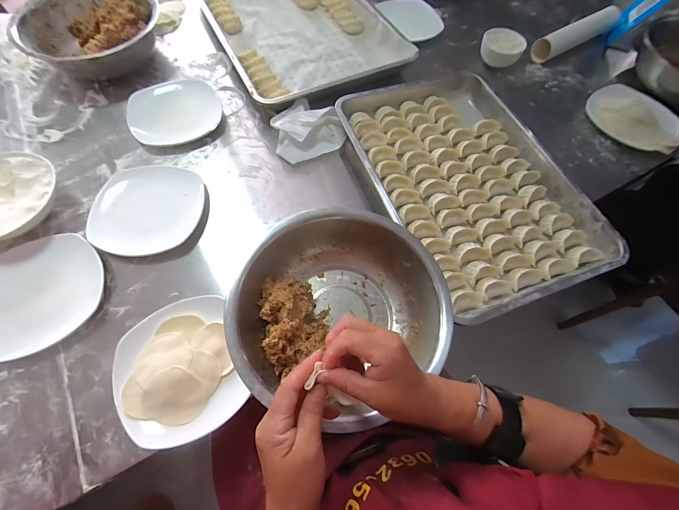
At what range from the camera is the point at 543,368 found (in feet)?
3.845

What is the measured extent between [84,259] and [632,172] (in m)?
0.969

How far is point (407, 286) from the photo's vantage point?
1.520 ft

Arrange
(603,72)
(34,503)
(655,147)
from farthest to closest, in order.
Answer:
(603,72)
(655,147)
(34,503)

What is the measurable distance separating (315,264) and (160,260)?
0.250 metres

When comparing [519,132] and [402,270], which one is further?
[519,132]

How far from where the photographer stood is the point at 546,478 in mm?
238

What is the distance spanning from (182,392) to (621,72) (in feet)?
3.773

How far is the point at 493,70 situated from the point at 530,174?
1.089ft

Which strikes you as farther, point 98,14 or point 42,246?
point 98,14

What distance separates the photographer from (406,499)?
9.90 inches

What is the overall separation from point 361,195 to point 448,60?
1.368 ft

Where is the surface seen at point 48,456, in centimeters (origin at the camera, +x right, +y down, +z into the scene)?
(-35.8, 24.7, 37.2)

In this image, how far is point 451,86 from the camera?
660mm

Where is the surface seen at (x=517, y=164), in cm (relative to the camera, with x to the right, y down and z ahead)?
(33.3, -16.9, 56.7)

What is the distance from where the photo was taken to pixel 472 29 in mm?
786

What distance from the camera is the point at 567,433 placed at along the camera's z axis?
0.941 ft

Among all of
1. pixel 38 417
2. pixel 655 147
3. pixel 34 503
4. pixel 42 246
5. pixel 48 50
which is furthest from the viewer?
pixel 48 50

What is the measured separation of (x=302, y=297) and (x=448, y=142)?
424mm

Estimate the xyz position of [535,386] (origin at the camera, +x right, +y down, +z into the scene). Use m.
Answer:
(0.819, 0.551, 1.269)

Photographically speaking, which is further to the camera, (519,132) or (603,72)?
(603,72)

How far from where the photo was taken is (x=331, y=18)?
772 mm

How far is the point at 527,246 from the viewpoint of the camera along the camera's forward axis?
505 millimetres
